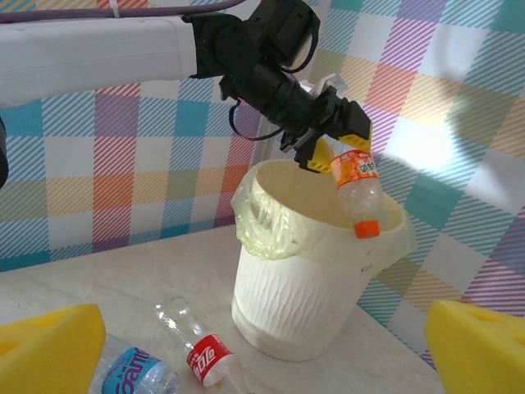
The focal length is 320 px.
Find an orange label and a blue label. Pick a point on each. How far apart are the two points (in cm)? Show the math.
Orange label: at (353, 166), depth ~ 41.3 cm
Blue label: at (128, 369), depth ~ 42.5 cm
Gap across the image ~ 39.9 cm
Depth gap = 42.5 - 41.3 = 1.2 cm
Straight-line distance = sqrt(gap across the image**2 + depth gap**2) = sqrt(39.9**2 + 1.2**2) = 39.9 cm
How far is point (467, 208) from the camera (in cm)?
58.9
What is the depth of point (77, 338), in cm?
8.1
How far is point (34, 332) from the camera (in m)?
0.072
